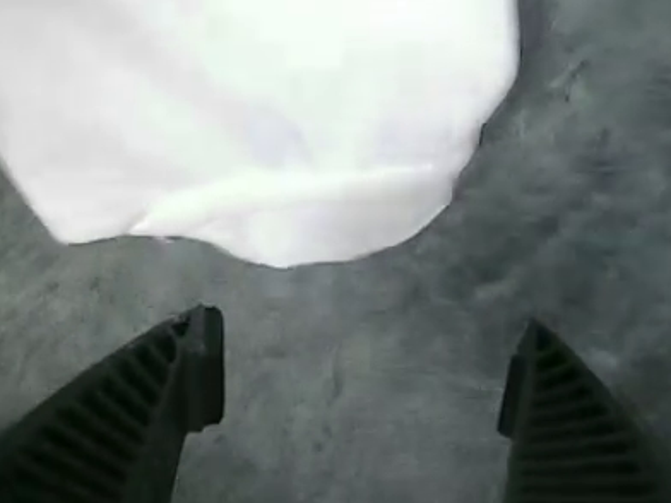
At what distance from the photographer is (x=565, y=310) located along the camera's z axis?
0.225 metres

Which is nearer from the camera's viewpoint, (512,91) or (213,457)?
(512,91)

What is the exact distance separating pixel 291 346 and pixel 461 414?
5.5 centimetres

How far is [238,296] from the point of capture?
211mm

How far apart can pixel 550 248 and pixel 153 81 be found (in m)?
0.116

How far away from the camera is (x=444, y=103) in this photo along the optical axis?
190 mm

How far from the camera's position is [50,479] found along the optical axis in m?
0.089

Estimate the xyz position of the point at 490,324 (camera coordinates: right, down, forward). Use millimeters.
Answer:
(43, 20, 223)

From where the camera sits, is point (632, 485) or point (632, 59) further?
point (632, 59)

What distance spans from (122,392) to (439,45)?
0.120 meters

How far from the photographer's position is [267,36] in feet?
0.601

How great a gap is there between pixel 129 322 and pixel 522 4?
0.437 feet

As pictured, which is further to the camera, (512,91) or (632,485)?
(512,91)

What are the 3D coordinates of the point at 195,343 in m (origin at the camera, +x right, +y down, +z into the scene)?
(-0.022, 0.014, 0.122)

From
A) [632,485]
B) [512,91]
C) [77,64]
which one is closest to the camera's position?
[632,485]

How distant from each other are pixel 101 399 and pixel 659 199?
0.168 metres

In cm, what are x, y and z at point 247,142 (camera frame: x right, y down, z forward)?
(-2.2, -2.7, 18.9)

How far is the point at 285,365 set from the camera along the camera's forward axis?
220 millimetres

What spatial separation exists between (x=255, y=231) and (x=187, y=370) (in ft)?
0.270

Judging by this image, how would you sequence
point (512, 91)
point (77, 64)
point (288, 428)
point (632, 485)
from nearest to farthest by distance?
point (632, 485) → point (77, 64) → point (512, 91) → point (288, 428)

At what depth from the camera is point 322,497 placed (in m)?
0.236

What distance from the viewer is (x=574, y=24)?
19.9 cm

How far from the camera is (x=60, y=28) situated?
0.179 m
